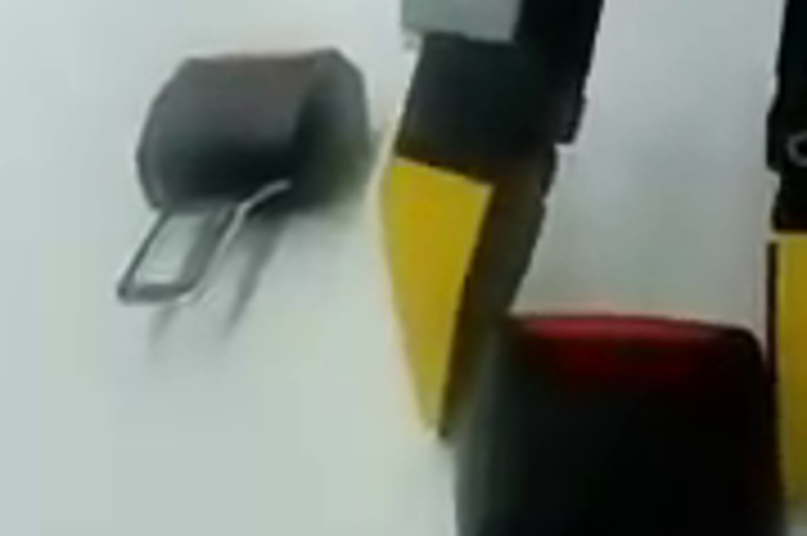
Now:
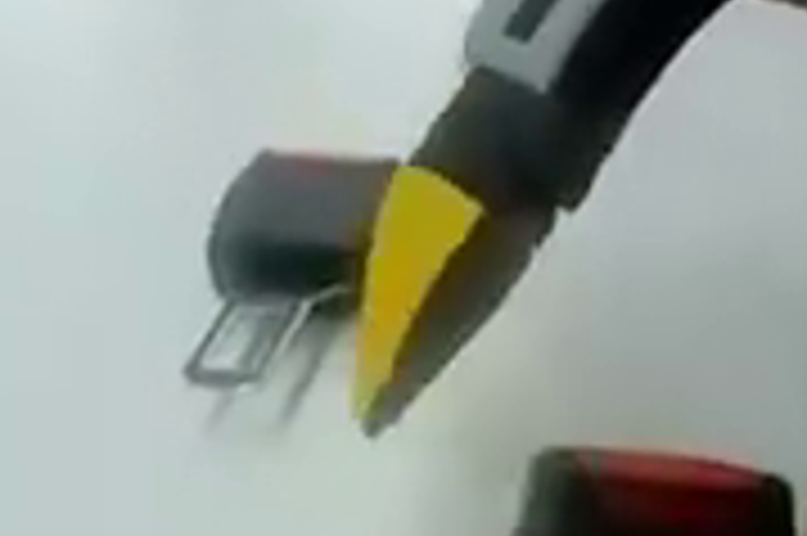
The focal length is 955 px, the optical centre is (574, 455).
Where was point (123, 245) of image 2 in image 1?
[54, 177]
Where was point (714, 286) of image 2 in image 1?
[669, 153]
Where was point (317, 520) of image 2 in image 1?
[262, 429]
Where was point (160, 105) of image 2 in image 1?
[86, 37]
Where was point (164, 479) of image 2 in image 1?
[102, 406]
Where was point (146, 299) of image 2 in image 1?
[78, 227]
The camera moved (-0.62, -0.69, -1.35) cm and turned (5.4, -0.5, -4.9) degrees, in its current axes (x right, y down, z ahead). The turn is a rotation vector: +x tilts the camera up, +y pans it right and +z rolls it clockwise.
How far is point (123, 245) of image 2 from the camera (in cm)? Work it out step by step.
Same point in image 1: (54, 177)
Lens distortion: too large to triangulate
Estimated depth: about 26.4 cm
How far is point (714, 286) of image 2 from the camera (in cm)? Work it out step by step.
Same point in image 1: (669, 153)
Lens distortion: too large to triangulate
Estimated depth: about 26.1 cm
